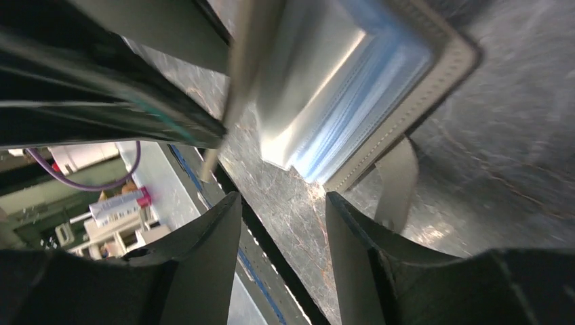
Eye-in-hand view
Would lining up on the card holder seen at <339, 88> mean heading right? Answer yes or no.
Yes.
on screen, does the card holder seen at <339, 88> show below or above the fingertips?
The card holder seen at <339, 88> appears above the fingertips in the image.
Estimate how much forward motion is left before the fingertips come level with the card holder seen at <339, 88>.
Around 26 millimetres to go.
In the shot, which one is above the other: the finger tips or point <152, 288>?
The finger tips appear above point <152, 288> in the shot.
